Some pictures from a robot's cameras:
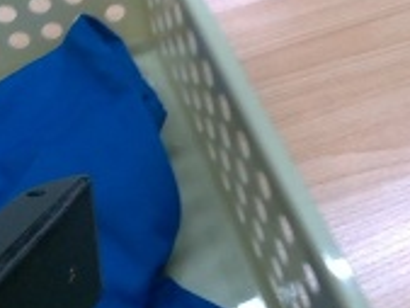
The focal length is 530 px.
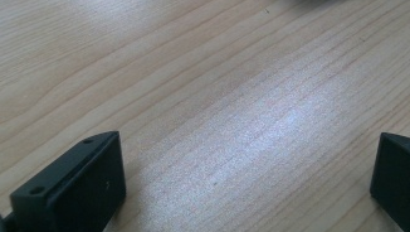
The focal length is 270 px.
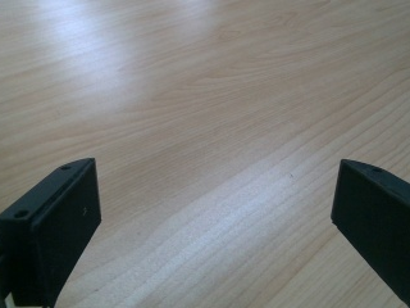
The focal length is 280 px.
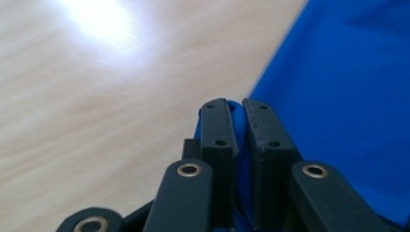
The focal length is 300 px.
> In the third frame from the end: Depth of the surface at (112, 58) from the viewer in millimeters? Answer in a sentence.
In camera coordinates, the surface at (112, 58) has a depth of 132 mm.
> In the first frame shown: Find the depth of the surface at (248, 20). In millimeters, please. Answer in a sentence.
Relative to the camera, the surface at (248, 20) sits at a depth of 280 mm.
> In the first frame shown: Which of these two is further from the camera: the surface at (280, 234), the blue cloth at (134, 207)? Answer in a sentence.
When the surface at (280, 234) and the blue cloth at (134, 207) are compared by camera distance, the farther is the blue cloth at (134, 207).
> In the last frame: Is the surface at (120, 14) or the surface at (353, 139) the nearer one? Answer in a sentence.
Of the surface at (120, 14) and the surface at (353, 139), the one in front from the camera's view is the surface at (353, 139).
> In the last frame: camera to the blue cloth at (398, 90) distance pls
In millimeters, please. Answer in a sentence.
Measured from the camera, the blue cloth at (398, 90) is 183 mm away.
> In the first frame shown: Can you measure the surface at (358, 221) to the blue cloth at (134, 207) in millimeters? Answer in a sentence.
The surface at (358, 221) and the blue cloth at (134, 207) sit about 93 mm from each other.
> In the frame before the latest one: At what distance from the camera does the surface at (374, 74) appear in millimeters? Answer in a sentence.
The surface at (374, 74) appears at a camera distance of 302 mm.
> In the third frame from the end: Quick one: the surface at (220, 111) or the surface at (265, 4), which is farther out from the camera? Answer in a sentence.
Checking the surface at (265, 4) against the surface at (220, 111), the farther from the camera turns out to be the surface at (265, 4).
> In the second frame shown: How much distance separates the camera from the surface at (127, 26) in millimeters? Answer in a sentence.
Seen from the camera, the surface at (127, 26) lies at a depth of 142 mm.
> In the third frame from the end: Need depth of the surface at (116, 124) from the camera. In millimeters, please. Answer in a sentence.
Judging by eye, the surface at (116, 124) is 114 mm from the camera.
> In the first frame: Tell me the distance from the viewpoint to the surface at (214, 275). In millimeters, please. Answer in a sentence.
From the lens, the surface at (214, 275) is about 209 mm away.
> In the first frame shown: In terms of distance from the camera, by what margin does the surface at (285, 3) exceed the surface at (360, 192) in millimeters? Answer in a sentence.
Subtracting the depth of the surface at (360, 192) from that of the surface at (285, 3) gives 62 mm.
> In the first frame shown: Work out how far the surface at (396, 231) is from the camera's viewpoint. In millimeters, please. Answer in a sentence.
From the lens, the surface at (396, 231) is about 212 mm away.
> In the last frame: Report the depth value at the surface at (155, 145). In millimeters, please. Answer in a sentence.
Along the camera's viewing axis, the surface at (155, 145) is 176 mm out.
